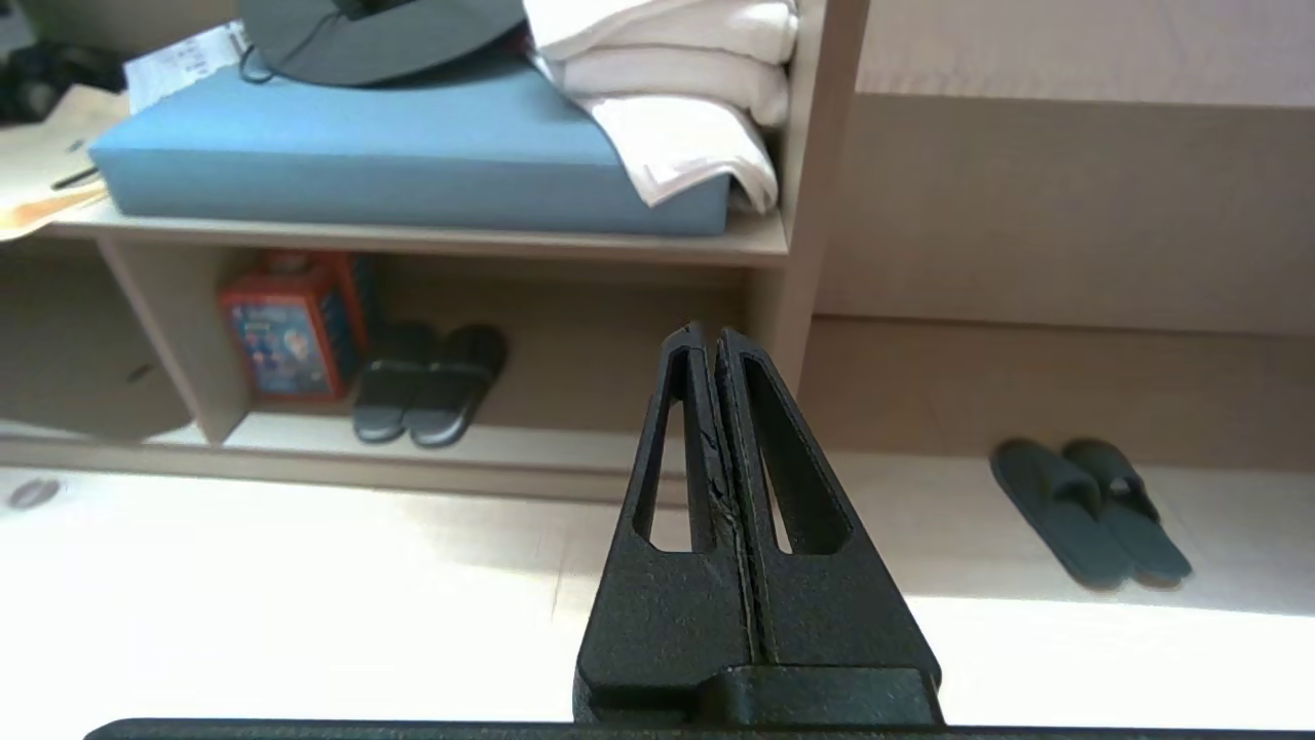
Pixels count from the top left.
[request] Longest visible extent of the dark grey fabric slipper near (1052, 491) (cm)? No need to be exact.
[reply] 25 cm
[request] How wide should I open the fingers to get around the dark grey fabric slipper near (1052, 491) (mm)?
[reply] 109 mm
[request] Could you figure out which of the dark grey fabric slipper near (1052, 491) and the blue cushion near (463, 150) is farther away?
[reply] The dark grey fabric slipper
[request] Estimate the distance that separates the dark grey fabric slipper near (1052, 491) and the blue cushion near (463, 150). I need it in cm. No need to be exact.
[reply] 91 cm
